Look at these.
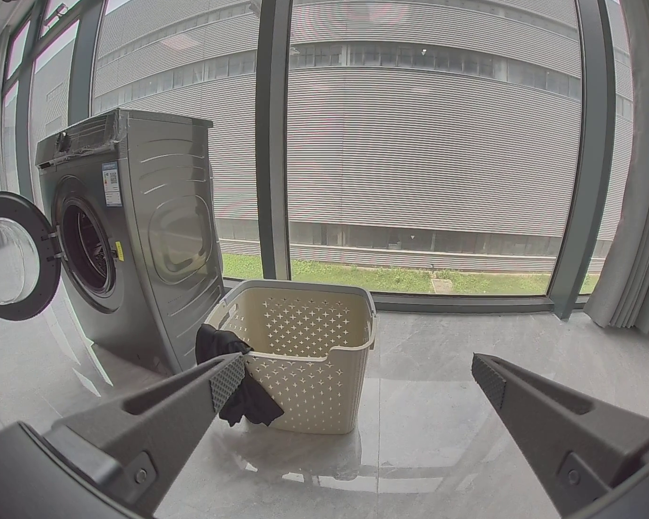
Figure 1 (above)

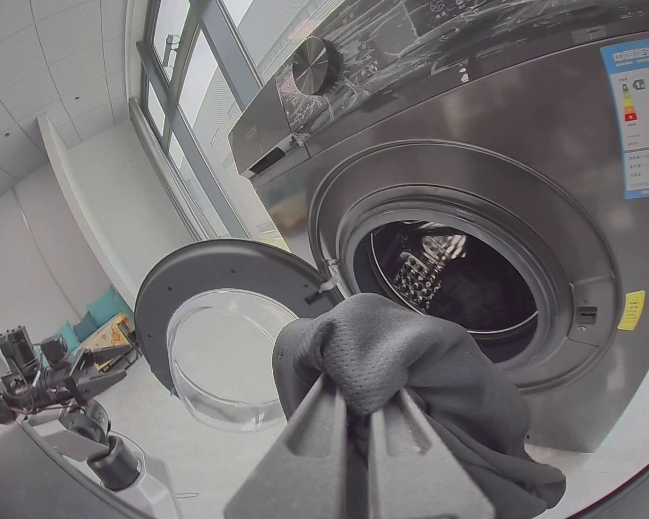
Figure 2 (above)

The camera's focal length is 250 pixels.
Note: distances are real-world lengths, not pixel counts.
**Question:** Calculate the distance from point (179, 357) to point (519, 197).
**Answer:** 605 millimeters

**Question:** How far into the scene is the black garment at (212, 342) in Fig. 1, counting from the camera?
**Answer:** 481 millimeters

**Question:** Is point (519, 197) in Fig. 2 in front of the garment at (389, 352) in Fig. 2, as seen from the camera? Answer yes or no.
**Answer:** No

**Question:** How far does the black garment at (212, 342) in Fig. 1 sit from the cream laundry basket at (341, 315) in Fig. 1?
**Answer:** 364 millimeters

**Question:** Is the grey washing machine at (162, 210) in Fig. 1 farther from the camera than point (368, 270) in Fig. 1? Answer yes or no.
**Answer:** No

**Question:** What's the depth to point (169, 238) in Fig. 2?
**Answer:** 3184 millimeters

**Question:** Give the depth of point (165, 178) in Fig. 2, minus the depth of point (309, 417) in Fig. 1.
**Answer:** 2466 millimeters

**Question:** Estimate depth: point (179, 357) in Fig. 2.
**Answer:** 459 millimeters

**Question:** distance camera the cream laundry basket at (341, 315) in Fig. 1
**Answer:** 713 millimeters

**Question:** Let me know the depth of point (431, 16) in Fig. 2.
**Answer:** 113 millimeters

